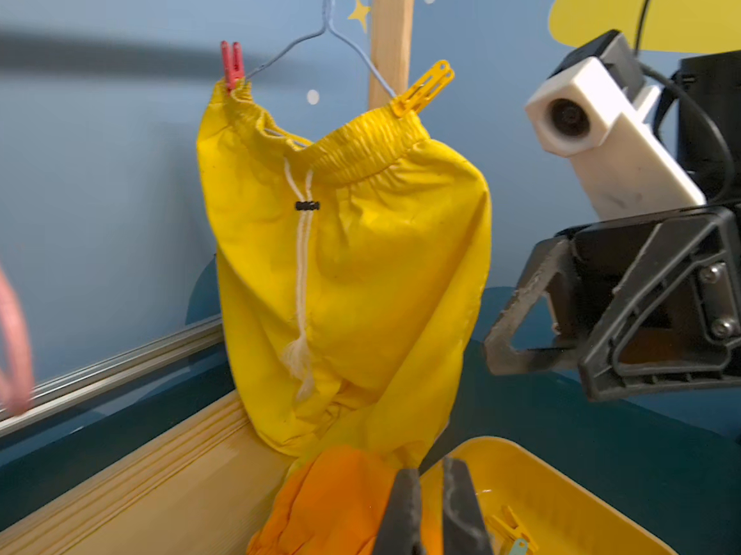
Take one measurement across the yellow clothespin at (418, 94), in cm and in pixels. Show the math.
True span ~ 5.8 cm
Edges: (395, 115), (451, 67)
Span in pixels = sqrt((451 - 395)**2 + (115 - 67)**2) = 74 px
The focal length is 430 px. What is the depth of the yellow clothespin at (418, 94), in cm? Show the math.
Depth = focal length * true span / span in pixels = 430 * 5.8 / 74 = 33.7 cm
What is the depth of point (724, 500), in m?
0.52
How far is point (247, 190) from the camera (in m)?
0.47
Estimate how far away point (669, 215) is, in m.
0.19
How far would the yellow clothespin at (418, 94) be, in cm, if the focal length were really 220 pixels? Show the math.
Depth = focal length * true span / span in pixels = 220 * 5.8 / 74 = 17.2 cm
